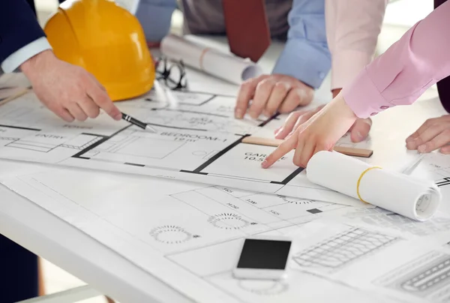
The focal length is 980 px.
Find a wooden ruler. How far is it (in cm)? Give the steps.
Position in the image: (337, 148)
Endpoints: (242, 140), (373, 152)
Size in the image = √((373 − 242)² + (152 − 140)²) = 132 px
Actual size ≈ 25.2 cm
Distance = focal length × actual size ÷ size in the image = 980 × 25.2 ÷ 132 = 187.1 cm
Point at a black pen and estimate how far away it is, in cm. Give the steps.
Position in the image: (138, 123)
Endpoints: (122, 115), (156, 131)
Size in the image = √((156 − 122)² + (131 − 115)²) = 38 px
Actual size ≈ 7.6 cm
Distance = focal length × actual size ÷ size in the image = 980 × 7.6 ÷ 38 = 196.0 cm
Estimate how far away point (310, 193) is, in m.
1.670
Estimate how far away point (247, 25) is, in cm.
248.8
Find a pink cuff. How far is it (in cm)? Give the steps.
Position in the image: (364, 96)
Endpoints: (352, 82), (377, 112)
Size in the image = √((377 − 352)² + (112 − 82)²) = 39 px
Actual size ≈ 7.1 cm
Distance = focal length × actual size ÷ size in the image = 980 × 7.1 ÷ 39 = 178.4 cm
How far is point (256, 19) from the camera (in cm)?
247.2
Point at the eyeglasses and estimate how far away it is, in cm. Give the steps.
Position in the image: (171, 73)
Endpoints: (156, 60), (187, 87)
Size in the image = √((187 − 156)² + (87 − 60)²) = 41 px
Actual size ≈ 10.1 cm
Distance = focal length × actual size ÷ size in the image = 980 × 10.1 ÷ 41 = 241.4 cm
